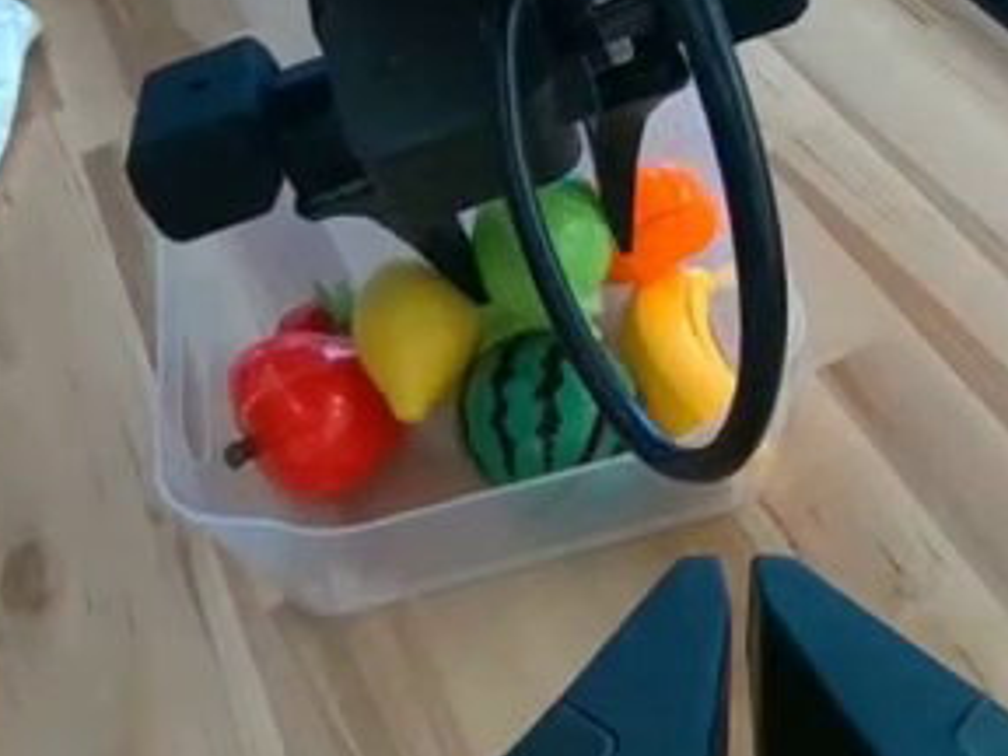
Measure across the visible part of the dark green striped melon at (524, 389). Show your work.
True size ≈ 4.6 cm
Endpoints: (509, 342), (552, 472)
Apparent size = √((552 − 509)² + (472 − 342)²) = 137 px
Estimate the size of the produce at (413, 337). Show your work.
True size ≈ 4.4 cm
Endpoints: (363, 287), (457, 381)
Apparent size = √((457 − 363)² + (381 − 287)²) = 133 px
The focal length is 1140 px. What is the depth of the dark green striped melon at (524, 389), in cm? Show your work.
Distance = focal length × true size ÷ apparent size = 1140 × 4.6 ÷ 137 = 38.3 cm
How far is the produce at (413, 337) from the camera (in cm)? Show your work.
Distance = focal length × true size ÷ apparent size = 1140 × 4.4 ÷ 133 = 37.7 cm
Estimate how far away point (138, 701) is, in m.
0.38
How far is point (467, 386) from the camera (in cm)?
38.6
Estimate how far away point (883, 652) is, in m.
0.08
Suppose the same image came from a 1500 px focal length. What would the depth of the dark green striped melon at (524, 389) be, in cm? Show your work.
Distance = focal length × true size ÷ apparent size = 1500 × 4.6 ÷ 137 = 50.4 cm
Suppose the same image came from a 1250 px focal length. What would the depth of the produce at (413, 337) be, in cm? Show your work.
Distance = focal length × true size ÷ apparent size = 1250 × 4.4 ÷ 133 = 41.4 cm
